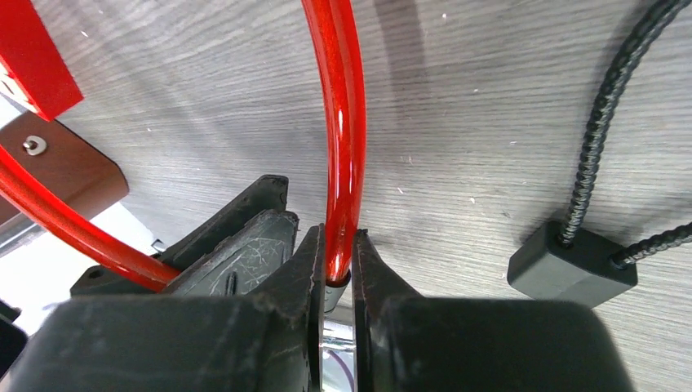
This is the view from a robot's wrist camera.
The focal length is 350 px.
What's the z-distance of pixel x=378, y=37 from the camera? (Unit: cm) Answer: Pixel x=378, y=37 sits about 11.9 cm away.
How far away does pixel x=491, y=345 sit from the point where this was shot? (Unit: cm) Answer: That's 3.1 cm.
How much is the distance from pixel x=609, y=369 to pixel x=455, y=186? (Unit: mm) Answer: Approximately 126 mm.
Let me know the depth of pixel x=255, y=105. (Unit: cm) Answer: The camera is 18.0 cm from pixel x=255, y=105.
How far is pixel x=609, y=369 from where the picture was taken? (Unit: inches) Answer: Close to 1.2 in.
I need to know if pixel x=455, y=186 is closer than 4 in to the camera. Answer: no
